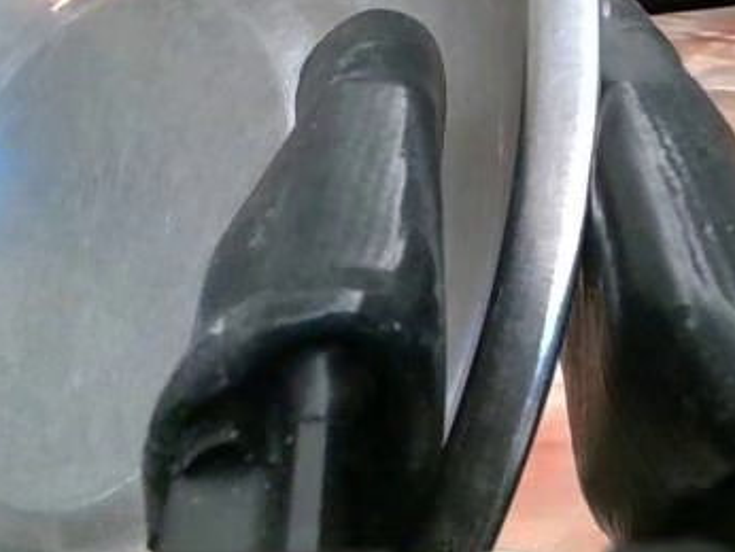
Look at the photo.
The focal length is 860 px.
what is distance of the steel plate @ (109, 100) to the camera 15.2 centimetres from the camera.
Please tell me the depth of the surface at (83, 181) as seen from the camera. I'd estimate 15.1 centimetres.
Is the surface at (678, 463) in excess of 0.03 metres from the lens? Yes.
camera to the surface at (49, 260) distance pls Estimated at 15.1 centimetres.
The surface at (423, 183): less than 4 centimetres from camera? No.
